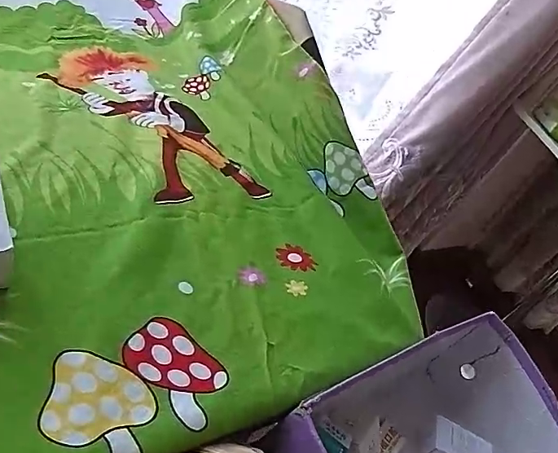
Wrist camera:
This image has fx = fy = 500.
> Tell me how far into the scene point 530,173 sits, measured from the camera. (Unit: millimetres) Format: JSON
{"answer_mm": 1603}
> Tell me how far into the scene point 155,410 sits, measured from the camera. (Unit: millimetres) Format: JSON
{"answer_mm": 249}
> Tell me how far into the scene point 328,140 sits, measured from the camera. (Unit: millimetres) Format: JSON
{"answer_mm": 483}
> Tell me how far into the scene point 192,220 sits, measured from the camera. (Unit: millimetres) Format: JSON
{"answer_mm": 373}
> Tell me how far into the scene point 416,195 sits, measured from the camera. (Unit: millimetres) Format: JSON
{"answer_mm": 1237}
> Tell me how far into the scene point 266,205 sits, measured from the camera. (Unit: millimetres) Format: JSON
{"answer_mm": 431}
